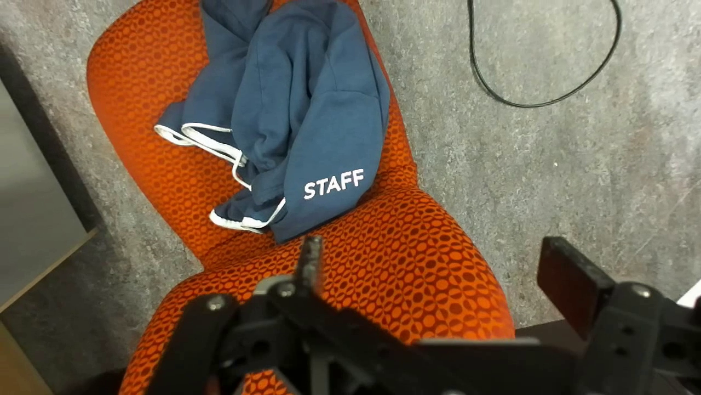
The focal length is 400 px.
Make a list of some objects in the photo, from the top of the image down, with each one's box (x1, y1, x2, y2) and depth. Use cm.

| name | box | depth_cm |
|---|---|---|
| orange patterned chair | [87, 0, 514, 395] | 48.8 |
| navy blue jacket | [159, 0, 389, 242] | 62.5 |
| grey wooden furniture panel | [0, 83, 89, 311] | 105.0 |

